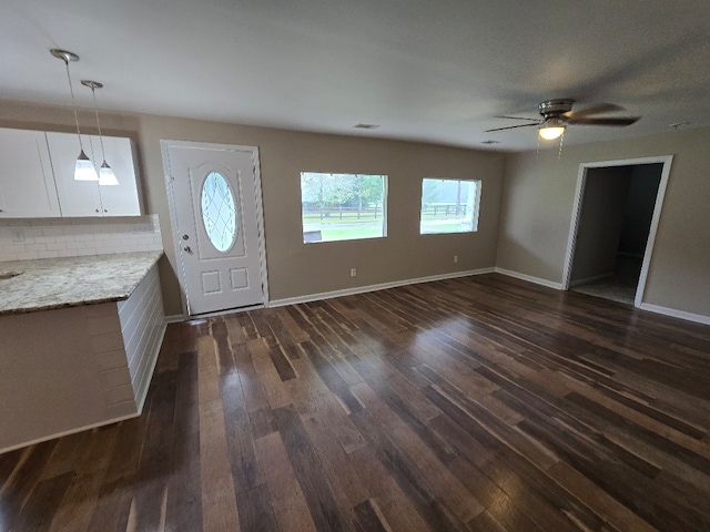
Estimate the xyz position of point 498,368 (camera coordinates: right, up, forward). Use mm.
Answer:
(1333, -952, 2697)

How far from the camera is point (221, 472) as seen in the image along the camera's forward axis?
1.66 metres

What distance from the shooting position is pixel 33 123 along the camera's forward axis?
109 inches

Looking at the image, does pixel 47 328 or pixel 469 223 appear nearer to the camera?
pixel 47 328

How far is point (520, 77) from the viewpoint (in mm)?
2129

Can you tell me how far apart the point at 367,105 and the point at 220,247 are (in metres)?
2.49

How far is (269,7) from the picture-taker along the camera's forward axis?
137 centimetres

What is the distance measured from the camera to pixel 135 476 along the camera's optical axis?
1.64 metres

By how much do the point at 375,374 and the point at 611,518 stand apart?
1.62 m

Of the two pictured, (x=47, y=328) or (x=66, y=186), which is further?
(x=66, y=186)

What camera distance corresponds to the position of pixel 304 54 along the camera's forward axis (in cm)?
182

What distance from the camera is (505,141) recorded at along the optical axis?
4496 mm

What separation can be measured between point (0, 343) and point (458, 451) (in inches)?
111

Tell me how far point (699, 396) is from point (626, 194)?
4.70m

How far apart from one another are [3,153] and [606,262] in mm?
8688

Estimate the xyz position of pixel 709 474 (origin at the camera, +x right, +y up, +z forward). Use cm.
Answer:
(201, -119, 165)

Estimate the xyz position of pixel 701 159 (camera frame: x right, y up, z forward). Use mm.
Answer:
(4225, 1305, 3543)

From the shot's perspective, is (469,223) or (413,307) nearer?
(413,307)

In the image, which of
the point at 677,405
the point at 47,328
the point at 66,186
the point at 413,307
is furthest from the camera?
the point at 413,307

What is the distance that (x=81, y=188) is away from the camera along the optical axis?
2838mm

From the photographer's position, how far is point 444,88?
7.71 ft

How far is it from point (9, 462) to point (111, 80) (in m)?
2.64

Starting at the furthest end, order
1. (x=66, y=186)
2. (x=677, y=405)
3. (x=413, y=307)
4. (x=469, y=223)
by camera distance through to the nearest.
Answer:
1. (x=469, y=223)
2. (x=413, y=307)
3. (x=66, y=186)
4. (x=677, y=405)
